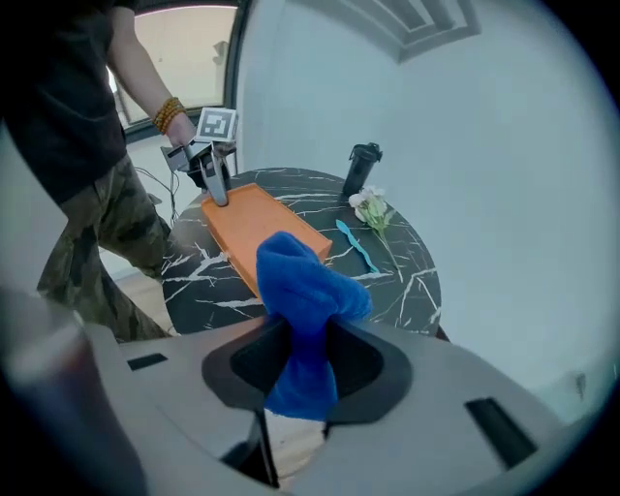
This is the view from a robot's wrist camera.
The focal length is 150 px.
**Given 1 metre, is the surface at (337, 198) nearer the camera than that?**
yes

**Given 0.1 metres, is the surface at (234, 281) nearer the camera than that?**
no

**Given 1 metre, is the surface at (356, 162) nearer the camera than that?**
yes

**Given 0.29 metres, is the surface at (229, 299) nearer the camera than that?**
yes

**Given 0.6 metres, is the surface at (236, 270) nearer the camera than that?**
yes

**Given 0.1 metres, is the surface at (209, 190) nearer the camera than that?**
no

